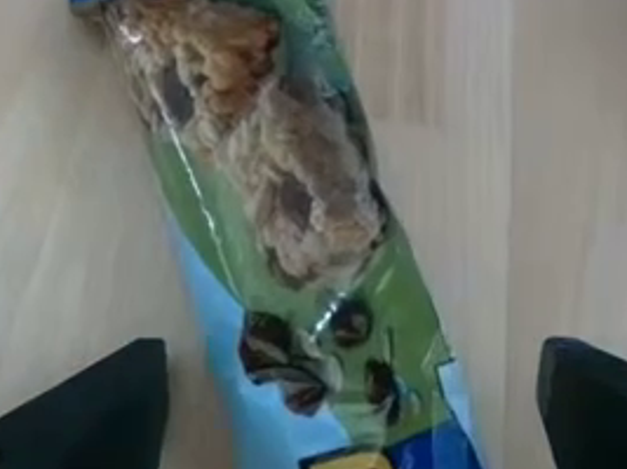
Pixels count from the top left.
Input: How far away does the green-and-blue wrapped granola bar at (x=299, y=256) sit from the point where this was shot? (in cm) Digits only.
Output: 9.9
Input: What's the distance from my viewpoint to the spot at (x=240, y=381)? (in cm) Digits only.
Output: 9.6
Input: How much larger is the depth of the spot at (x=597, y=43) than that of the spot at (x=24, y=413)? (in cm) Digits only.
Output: 6.6
